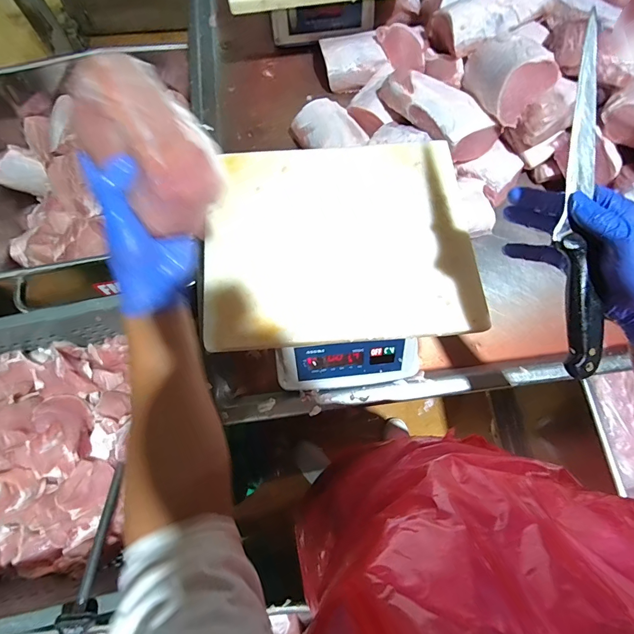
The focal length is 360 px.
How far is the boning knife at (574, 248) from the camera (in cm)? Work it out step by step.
Edge pixels: (585, 32), (592, 374)
Real size across the line of sight: about 30.2 cm
Size in pixels = sqrt((592 - 585)^2 + (374 - 32)^2) = 342 px
Depth = focal length * real size / size in pixels = 360 * 30.2 / 342 = 31.8 cm
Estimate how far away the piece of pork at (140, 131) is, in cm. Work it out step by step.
Edge pixels: (76, 63), (206, 219)
Real size across the line of sight: about 17.9 cm
Size in pixels = sqrt((206 - 76)^2 + (219 - 63)^2) = 203 px
Depth = focal length * real size / size in pixels = 360 * 17.9 / 203 = 31.7 cm
